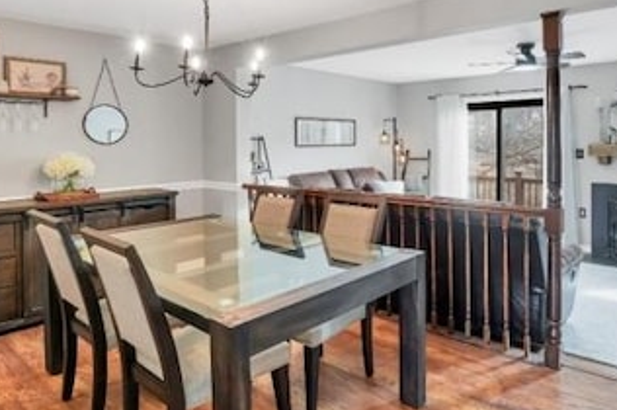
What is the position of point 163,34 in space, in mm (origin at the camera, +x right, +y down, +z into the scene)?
(-1247, -1563, 4423)

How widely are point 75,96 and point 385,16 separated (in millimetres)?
2623

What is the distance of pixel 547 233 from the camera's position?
273 centimetres

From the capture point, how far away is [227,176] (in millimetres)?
4961

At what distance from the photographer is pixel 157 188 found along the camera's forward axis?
4.85 meters

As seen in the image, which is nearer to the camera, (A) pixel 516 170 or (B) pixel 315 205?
(B) pixel 315 205

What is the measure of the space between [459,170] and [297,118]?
8.29 ft

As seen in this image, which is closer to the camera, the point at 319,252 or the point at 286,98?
the point at 319,252

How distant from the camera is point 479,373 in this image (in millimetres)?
2766

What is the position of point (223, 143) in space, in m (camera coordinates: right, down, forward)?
(-0.78, -0.65, 4.97)

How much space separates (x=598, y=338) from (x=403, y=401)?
1596 millimetres

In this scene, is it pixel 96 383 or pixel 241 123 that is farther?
pixel 241 123

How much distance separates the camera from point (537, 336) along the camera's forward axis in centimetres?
292

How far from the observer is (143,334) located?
1.99m

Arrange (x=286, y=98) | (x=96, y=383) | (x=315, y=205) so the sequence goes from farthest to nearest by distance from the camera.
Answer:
(x=286, y=98)
(x=315, y=205)
(x=96, y=383)

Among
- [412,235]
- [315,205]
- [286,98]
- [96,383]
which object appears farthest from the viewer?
[286,98]

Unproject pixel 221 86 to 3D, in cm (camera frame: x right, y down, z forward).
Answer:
(-81, -122, 491)

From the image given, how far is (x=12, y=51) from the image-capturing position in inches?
159

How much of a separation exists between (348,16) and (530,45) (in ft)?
5.68

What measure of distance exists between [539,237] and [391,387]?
122 cm

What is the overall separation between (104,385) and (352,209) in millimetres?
1523

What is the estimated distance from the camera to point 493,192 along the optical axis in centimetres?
664

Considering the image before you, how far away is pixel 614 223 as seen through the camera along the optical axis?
507cm
